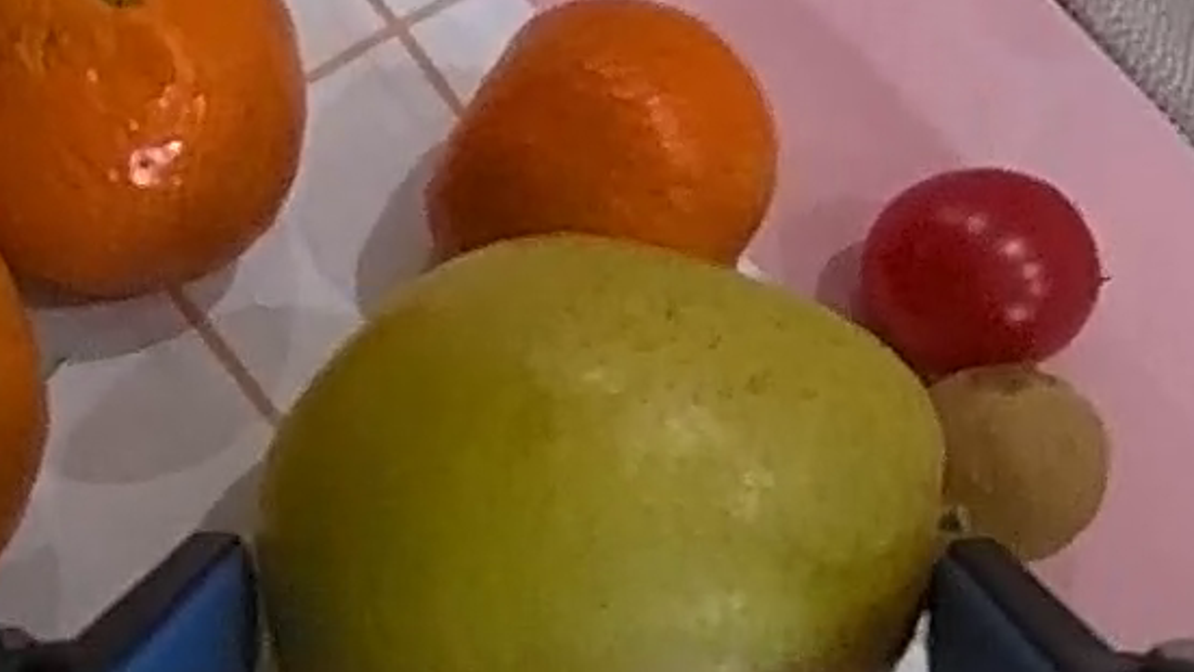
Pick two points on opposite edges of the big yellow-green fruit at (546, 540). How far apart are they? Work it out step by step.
True size ≈ 5.5 cm
Edges: (268, 476), (910, 624)
Size in pixels = √((910 − 268)² + (624 − 476)²) = 659 px
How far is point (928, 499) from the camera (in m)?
0.138
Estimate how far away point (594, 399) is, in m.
0.127
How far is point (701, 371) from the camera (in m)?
0.130
